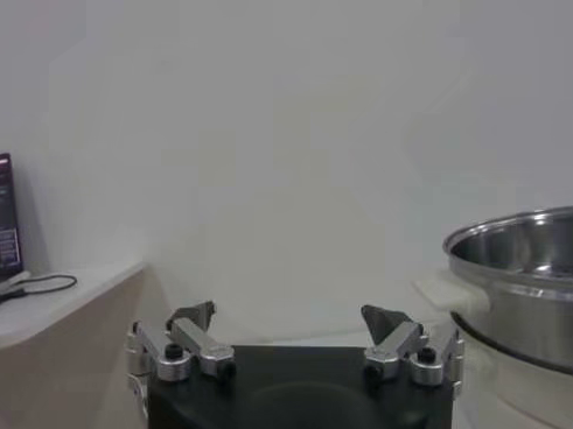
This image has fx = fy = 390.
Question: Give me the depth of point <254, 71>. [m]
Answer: 0.714 metres

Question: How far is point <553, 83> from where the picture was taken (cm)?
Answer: 65.3 centimetres

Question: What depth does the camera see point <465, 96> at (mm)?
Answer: 677 millimetres

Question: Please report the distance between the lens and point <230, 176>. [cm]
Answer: 73.9 centimetres

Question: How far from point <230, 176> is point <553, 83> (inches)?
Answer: 22.9 inches

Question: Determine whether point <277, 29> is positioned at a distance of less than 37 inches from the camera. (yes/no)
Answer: yes

